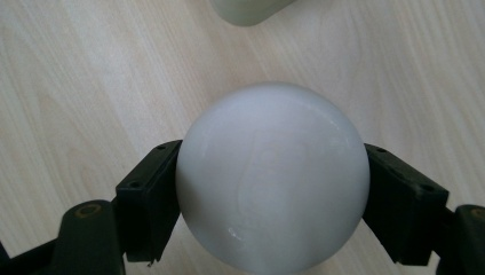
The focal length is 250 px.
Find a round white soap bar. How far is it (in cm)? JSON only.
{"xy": [273, 164], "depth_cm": 6.9}
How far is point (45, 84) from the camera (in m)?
0.152
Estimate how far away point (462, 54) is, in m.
0.149
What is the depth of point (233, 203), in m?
0.072
